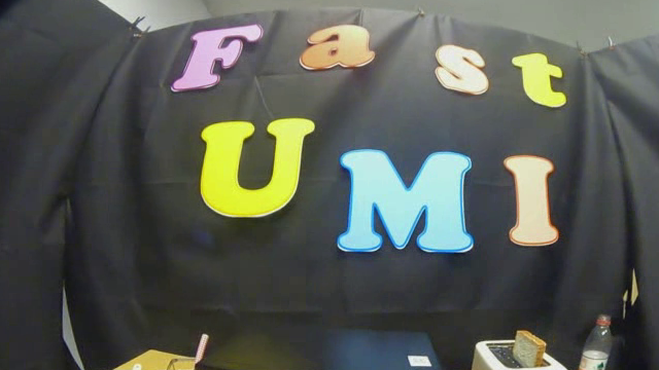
[request] What's the distance between the bottle located at x=593, y=358 and the point at x=521, y=57?
(A) 0.24 m (B) 1.16 m (C) 0.53 m
[reply] B
[request] What's the distance between the point at x=370, y=118 and the point at x=472, y=114?
(A) 0.32 m (B) 0.15 m
[reply] A
[request] What's the distance between the point at x=246, y=206 and the point at x=249, y=59?
(A) 0.63 m (B) 0.30 m
[reply] A
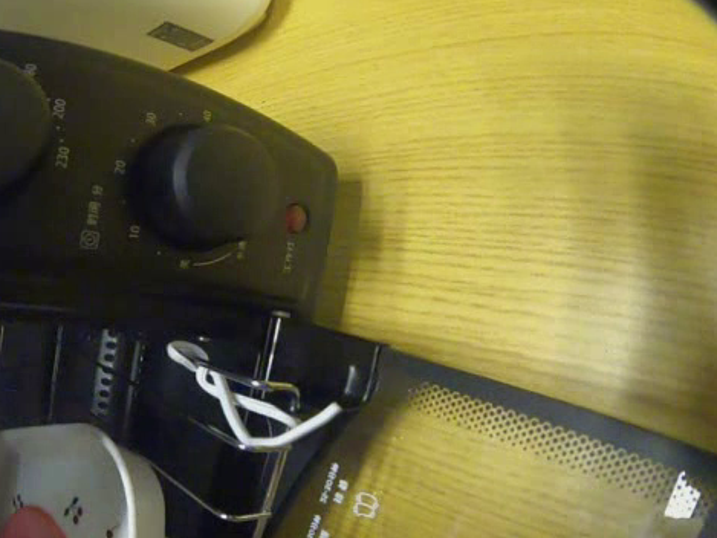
[request] What's the distance between the black toaster oven located at x=17, y=196 and the point at x=367, y=422?
(A) 0.07 m (B) 0.14 m (C) 0.19 m (D) 0.09 m
[reply] B
[request] What's the distance between the point at x=233, y=340 and the point at x=372, y=405?
(A) 0.04 m (B) 0.02 m (C) 0.06 m
[reply] C
[request] What's the distance between the point at x=159, y=159 and the point at x=415, y=63?
(A) 0.13 m (B) 0.27 m
[reply] A
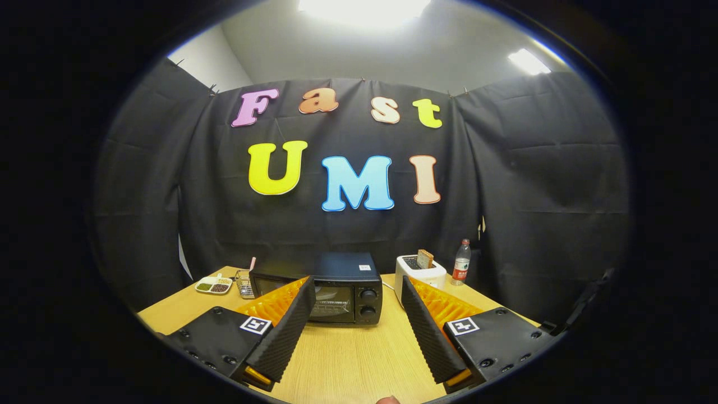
[request] What's the distance between the black toaster oven located at x=336, y=289 and the white pop-up toaster located at x=419, y=272?
(A) 0.25 m (B) 0.06 m (C) 0.12 m (D) 0.51 m
[reply] A
[request] What's the distance between the plastic bottle located at x=461, y=262 and the point at x=247, y=194?
(A) 0.26 m (B) 1.09 m (C) 0.53 m
[reply] B
[request] What's the distance between the point at x=321, y=287 and the point at x=274, y=248?
(A) 0.42 m (B) 0.64 m
[reply] B
